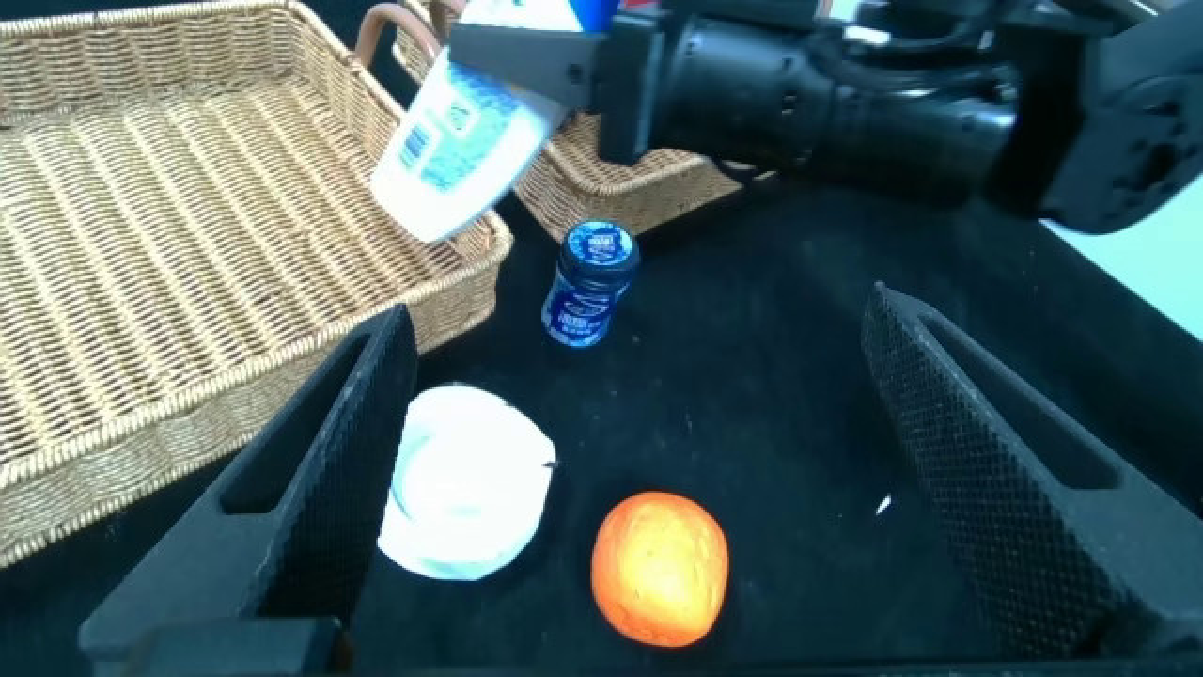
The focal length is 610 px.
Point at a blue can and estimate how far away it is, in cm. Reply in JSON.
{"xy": [598, 251], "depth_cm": 38.0}
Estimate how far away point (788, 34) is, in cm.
21.7
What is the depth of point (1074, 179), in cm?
21.9
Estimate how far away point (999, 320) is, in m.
0.57
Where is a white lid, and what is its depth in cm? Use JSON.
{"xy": [474, 454], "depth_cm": 34.6}
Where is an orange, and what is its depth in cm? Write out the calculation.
Location: (662, 544)
Edge pixels: (593, 569), (728, 569)
Span in pixels = 728 - 593 = 135 px
Physical span ≈ 6.8 cm
Depth = focal length × physical span / span in pixels = 610 × 6.8 / 135 = 30.7 cm
